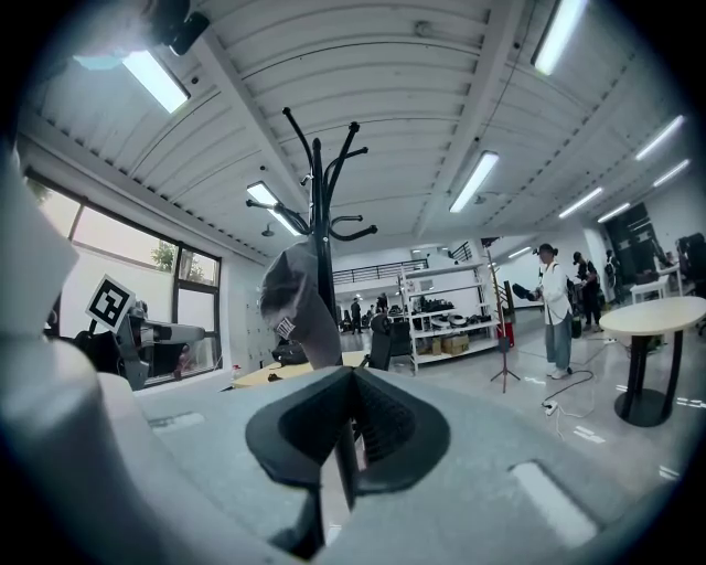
<question>Say the depth of the surface at column 212, row 269. [meters] Roughly is fine. Tell me briefly.</question>
<answer>2.6 m or so.</answer>
<question>how far the surface at column 212, row 269 from the surface at column 391, row 220
[meters] Roughly is fine. Tell me briefly.</question>
<answer>Around 3.6 m.</answer>
<question>From this vantage point, how far off is the surface at column 434, row 213 in meters? Roughly is fine. Tell me briefly.</question>
<answer>The surface at column 434, row 213 sits about 2.6 m away.</answer>
<question>Which one is deeper in the image, the surface at column 484, row 334 or the surface at column 500, row 195? Tell me briefly.</question>
<answer>Probably the surface at column 484, row 334.</answer>
